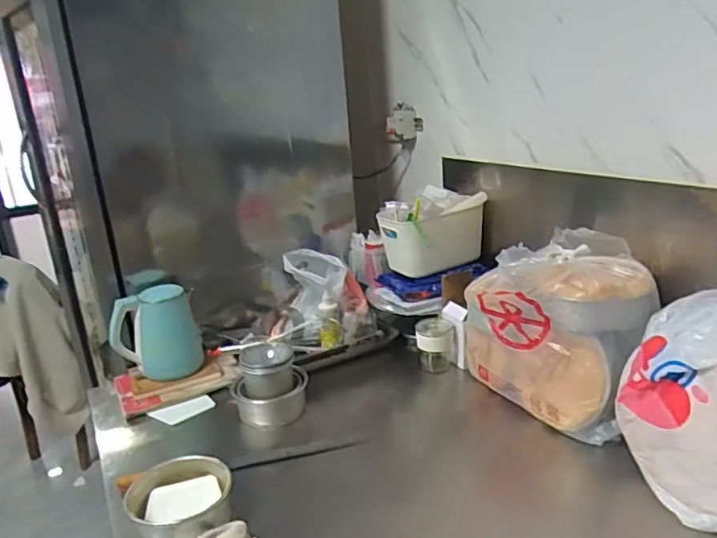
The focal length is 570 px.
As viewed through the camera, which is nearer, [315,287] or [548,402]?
[548,402]

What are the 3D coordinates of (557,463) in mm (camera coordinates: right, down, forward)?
(376, 368, 1083)

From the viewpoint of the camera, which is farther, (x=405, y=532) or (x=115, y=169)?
(x=115, y=169)

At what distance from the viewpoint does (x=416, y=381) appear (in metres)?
1.469

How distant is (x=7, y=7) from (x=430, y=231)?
1.200 meters

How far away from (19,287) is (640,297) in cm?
186.4

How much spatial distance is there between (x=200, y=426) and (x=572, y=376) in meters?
0.806

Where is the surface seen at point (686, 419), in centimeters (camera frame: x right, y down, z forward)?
(47.6, 21.8, 83.3)

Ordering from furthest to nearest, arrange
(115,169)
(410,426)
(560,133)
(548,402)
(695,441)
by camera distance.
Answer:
(115,169), (410,426), (560,133), (548,402), (695,441)

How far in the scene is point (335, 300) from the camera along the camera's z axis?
1425 millimetres

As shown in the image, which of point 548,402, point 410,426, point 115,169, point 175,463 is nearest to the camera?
point 175,463

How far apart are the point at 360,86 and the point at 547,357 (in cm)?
105.7

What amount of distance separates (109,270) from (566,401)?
106.6 cm

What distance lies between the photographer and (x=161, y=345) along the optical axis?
1325 millimetres

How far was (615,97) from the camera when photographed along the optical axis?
1067 millimetres

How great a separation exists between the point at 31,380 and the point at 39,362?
0.069 meters

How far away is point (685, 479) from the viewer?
2.754 feet

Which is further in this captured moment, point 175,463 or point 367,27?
point 367,27

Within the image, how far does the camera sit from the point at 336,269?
150.4 cm

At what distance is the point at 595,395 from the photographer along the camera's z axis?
1.010 metres

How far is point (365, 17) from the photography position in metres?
1.656

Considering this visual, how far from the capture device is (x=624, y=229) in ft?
3.745

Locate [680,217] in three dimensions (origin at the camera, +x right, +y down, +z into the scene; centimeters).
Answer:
(59.4, -9.4, 105.8)
